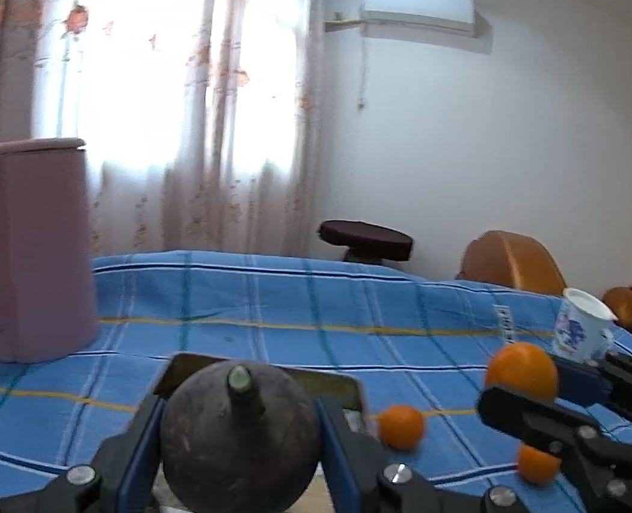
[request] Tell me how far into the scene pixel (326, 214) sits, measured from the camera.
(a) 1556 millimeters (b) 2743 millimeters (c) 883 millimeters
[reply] (b)
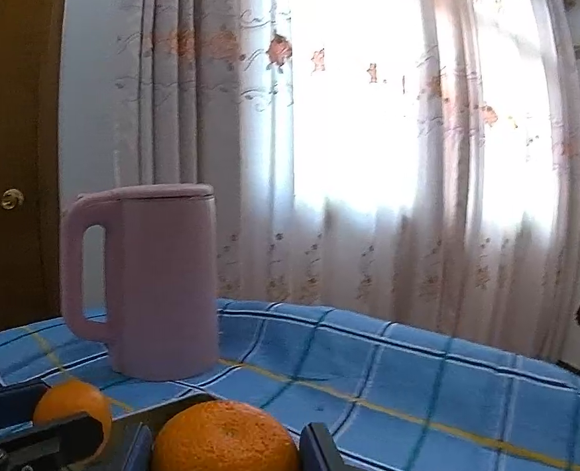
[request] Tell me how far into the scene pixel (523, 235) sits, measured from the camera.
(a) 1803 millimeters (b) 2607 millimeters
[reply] (a)
